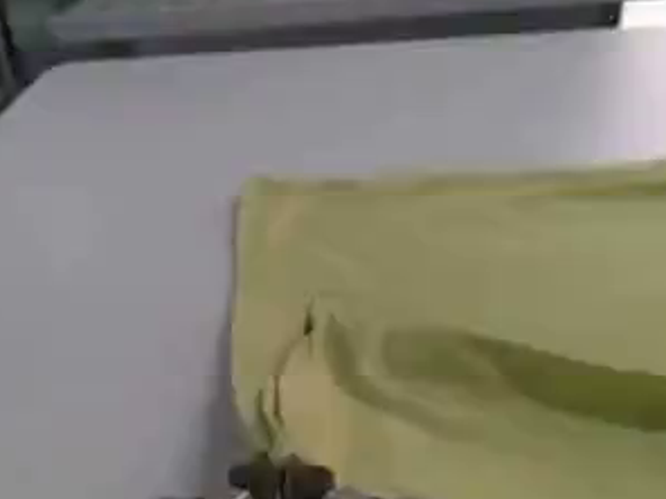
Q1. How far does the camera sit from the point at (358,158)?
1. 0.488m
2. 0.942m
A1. 1

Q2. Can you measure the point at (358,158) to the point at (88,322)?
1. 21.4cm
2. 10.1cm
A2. 1

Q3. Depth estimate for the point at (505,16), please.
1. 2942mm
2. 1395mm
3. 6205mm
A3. 2

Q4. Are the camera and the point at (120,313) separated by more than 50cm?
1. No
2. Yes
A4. 1

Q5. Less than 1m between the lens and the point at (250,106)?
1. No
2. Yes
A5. 2

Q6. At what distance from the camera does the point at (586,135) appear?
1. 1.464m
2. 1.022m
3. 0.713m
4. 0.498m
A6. 4

